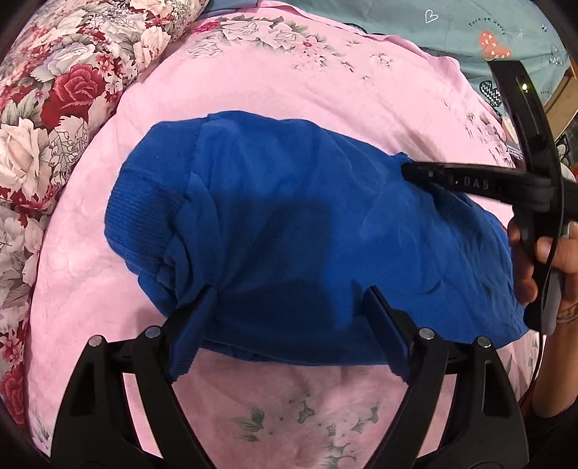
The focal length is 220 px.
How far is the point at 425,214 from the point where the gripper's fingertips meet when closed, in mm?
134

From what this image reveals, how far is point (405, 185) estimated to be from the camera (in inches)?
6.84

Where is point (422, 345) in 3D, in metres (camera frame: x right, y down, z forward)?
(0.049, 0.043, 0.062)

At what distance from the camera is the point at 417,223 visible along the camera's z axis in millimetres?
159

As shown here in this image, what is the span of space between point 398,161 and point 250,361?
0.687 ft

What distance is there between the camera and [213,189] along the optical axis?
0.106 m

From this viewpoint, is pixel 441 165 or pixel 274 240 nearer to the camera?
pixel 274 240

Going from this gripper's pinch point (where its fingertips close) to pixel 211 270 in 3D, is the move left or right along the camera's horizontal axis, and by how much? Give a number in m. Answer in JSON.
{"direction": "left", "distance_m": 0.037}

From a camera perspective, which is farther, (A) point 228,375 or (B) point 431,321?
(B) point 431,321

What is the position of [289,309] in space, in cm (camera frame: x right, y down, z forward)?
(0.0, 4.1, 10.9)

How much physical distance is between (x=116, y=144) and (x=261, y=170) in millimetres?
156

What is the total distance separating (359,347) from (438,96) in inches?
20.20

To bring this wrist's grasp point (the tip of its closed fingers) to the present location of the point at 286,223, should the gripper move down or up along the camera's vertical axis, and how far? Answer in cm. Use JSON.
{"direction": "up", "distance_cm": 3.8}

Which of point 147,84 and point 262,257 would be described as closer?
point 262,257

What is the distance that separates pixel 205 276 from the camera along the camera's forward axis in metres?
0.100

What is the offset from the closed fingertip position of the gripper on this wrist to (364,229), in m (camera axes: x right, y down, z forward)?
(0.048, -0.034, 0.003)

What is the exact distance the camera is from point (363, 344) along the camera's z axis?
4.38 inches

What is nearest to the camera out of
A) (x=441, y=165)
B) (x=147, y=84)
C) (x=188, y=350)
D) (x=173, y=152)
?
(x=188, y=350)

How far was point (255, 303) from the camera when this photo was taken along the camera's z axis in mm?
107

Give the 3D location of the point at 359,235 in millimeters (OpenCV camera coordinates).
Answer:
(44, 3, 132)

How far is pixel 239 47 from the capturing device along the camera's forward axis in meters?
0.248

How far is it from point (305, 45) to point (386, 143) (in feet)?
0.761

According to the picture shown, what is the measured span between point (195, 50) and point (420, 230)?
0.368 meters

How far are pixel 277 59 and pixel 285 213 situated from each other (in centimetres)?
27.0

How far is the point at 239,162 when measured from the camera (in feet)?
0.379

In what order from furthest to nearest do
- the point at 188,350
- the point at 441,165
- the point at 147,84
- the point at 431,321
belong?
1. the point at 147,84
2. the point at 441,165
3. the point at 431,321
4. the point at 188,350

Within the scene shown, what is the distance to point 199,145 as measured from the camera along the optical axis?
104 mm
